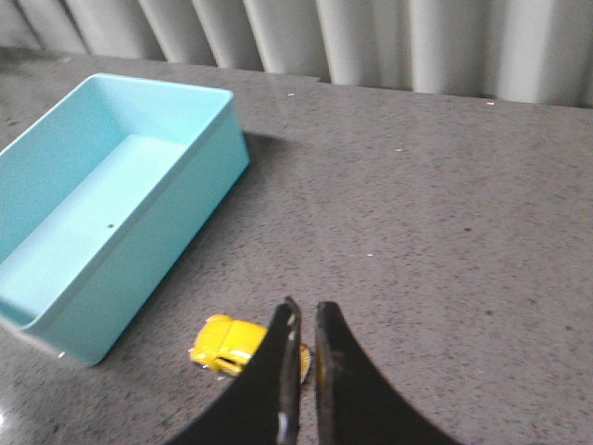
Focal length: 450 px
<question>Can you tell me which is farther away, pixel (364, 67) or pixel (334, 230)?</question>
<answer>pixel (364, 67)</answer>
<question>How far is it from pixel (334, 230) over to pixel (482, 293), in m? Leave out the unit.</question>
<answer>0.158</answer>
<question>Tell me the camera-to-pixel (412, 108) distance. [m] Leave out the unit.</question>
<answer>0.594</answer>
